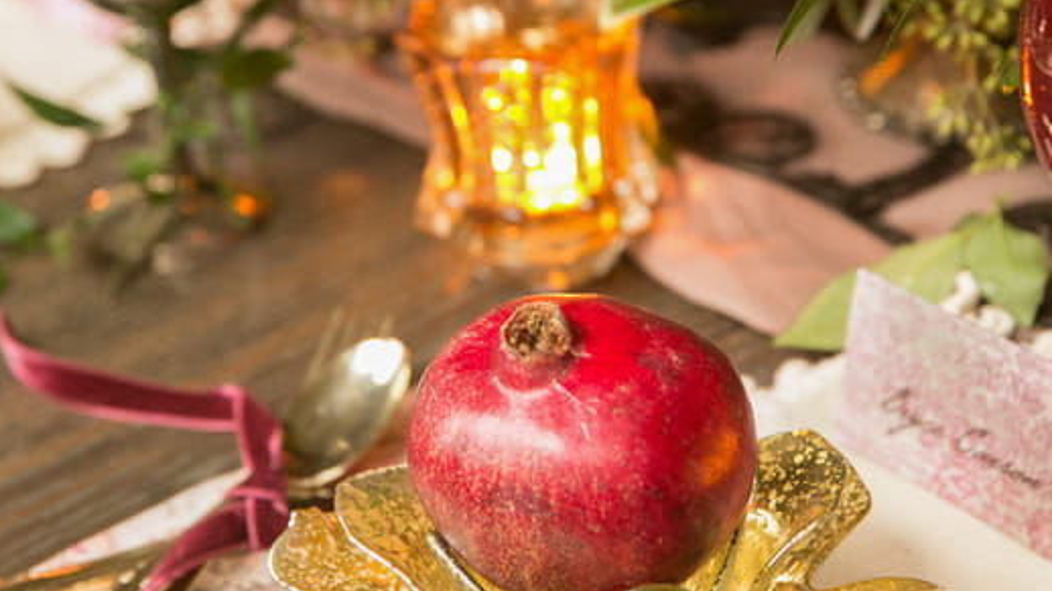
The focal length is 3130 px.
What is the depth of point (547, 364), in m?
0.68
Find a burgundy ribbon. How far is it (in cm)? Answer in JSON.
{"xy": [185, 553], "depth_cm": 77.2}
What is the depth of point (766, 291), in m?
0.89
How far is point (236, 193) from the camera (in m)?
0.97
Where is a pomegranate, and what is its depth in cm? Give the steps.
Position in the image: (581, 449)
Edges: (411, 437), (752, 457)
Apparent size = sqrt((752 - 411)**2 + (457 - 437)**2) = 342 px
Real size ~ 7.4 cm
Distance from the camera = focal length * real size / apparent size = 3130 * 7.4 / 342 = 67.7 cm
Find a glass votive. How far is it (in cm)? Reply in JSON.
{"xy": [533, 124], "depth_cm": 90.7}
